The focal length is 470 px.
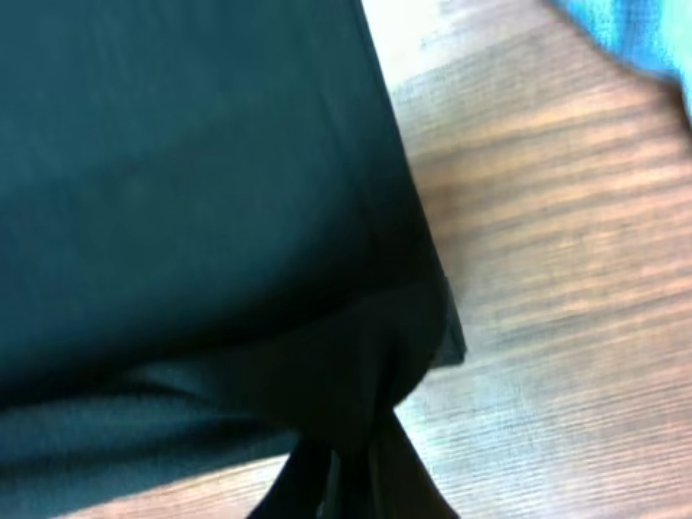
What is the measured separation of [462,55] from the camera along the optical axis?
14.2 cm

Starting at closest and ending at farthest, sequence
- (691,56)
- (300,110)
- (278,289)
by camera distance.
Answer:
(691,56) → (300,110) → (278,289)

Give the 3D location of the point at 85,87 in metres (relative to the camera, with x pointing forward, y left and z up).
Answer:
(0.154, 0.086, 0.057)

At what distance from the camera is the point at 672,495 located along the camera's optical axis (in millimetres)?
183

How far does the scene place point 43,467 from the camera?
201mm

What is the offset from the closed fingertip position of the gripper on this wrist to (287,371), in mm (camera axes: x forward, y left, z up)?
(83, 23, -8)

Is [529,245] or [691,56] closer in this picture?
[691,56]

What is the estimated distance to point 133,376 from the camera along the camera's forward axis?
0.614 ft

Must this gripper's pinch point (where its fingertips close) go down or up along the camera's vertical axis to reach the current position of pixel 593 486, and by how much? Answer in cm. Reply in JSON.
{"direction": "down", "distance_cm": 5.7}

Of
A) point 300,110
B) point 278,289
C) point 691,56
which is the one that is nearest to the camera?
point 691,56

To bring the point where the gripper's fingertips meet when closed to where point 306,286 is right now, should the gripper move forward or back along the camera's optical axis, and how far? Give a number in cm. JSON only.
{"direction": "forward", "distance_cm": 7.7}

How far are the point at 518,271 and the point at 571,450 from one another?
0.08 meters

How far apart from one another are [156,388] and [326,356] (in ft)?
0.23

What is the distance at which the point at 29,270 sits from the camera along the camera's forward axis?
0.18m

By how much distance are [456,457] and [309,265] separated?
97 mm

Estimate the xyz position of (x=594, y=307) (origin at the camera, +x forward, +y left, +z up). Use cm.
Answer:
(16.3, -8.8, -1.7)

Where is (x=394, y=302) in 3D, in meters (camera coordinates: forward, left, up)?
(0.169, -0.018, -0.015)

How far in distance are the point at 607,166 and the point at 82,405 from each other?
215mm

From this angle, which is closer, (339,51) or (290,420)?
(339,51)

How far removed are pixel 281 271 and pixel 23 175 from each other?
0.10 metres

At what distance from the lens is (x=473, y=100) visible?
14.6 cm

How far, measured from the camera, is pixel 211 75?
0.490ft

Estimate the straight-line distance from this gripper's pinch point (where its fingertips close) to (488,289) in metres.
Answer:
0.09

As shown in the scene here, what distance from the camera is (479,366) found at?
173mm

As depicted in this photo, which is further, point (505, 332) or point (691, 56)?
point (505, 332)

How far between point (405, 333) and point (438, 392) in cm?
2.8

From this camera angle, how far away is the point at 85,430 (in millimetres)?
195
